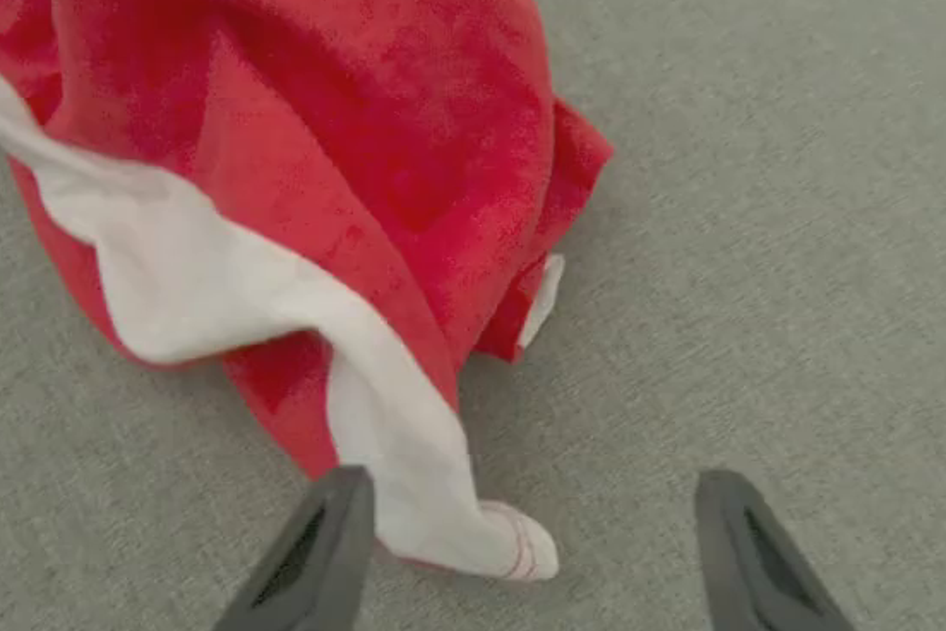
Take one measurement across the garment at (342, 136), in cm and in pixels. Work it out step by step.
Actual span ≈ 12.3 cm
Endpoints: (74, 295), (538, 21)
Span in the image = √((538 − 74)² + (295 − 21)²) = 539 px
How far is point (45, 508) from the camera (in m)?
0.194
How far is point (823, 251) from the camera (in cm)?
24.9
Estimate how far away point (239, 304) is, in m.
0.168
